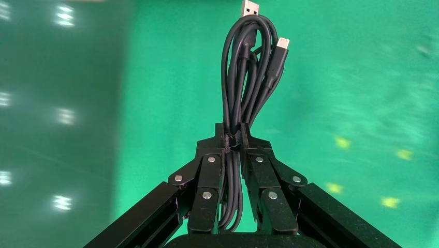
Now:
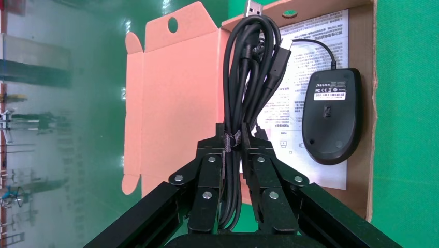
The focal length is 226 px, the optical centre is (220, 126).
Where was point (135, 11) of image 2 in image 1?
out of view
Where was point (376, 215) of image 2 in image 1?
out of view
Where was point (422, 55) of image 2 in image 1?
out of view
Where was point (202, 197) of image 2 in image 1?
on the gripper
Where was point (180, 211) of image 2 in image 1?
on the gripper
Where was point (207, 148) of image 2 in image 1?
on the gripper
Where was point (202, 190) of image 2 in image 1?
on the gripper
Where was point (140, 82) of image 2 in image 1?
out of view
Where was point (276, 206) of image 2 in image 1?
on the gripper
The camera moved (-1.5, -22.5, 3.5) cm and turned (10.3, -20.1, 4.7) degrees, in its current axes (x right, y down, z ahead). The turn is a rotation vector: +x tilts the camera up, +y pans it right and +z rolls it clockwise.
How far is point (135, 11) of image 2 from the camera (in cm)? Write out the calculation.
Match in image 1: out of view, so can't triangulate
Estimated depth ≈ 45.9 cm
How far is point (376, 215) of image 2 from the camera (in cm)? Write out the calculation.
Match in image 1: out of view, so can't triangulate
Estimated depth ≈ 22.6 cm
